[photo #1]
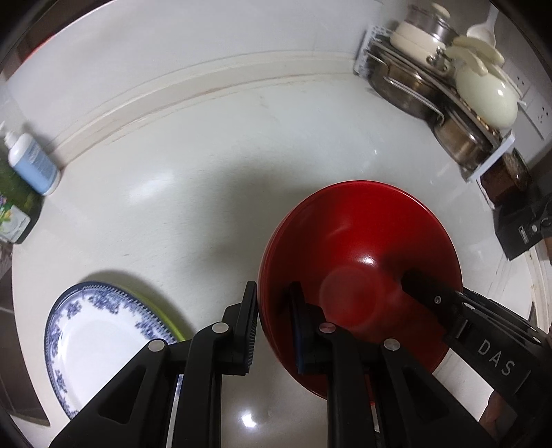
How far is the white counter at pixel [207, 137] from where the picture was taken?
26.0 cm.
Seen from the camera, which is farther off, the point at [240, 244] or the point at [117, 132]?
The point at [117, 132].
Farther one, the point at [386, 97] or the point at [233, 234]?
The point at [386, 97].
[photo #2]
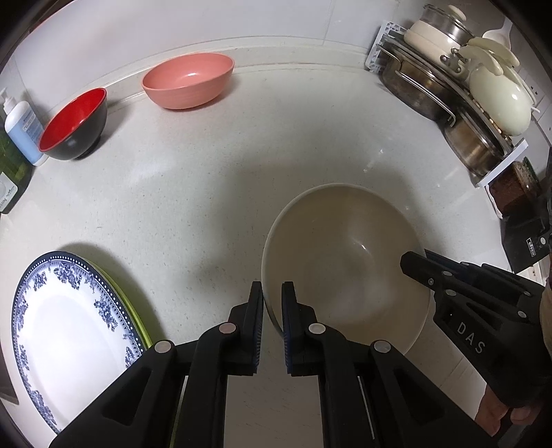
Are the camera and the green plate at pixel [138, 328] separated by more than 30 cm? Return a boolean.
False
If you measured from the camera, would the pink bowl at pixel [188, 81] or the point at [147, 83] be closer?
The point at [147, 83].
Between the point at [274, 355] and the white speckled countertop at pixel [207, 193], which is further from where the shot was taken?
The white speckled countertop at pixel [207, 193].
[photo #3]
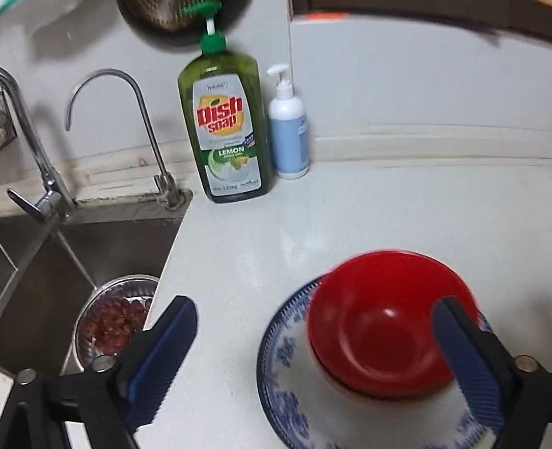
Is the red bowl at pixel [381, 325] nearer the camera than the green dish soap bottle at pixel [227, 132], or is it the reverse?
The red bowl.
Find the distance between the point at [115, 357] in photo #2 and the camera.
10.4 cm.
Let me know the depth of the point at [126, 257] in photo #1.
18.9 cm.
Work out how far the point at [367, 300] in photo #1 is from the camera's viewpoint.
14.4 cm.
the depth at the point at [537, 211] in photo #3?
36.1 cm.
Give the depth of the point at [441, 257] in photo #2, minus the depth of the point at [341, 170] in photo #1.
-13.9 cm.
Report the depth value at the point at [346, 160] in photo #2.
22.2 cm.
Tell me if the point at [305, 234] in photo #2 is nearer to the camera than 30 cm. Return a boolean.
True
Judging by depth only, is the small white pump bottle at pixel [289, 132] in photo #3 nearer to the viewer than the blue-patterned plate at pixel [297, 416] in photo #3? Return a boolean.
False
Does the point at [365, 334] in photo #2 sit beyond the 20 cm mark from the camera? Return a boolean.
False
